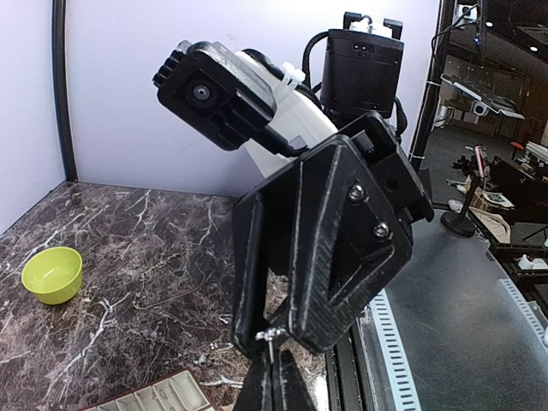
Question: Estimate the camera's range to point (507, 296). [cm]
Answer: 47.2

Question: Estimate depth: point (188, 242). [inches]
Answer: 22.3

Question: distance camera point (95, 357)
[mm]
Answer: 318

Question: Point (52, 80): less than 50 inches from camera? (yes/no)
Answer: yes

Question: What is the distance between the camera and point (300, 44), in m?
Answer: 0.619

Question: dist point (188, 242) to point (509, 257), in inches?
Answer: 32.0

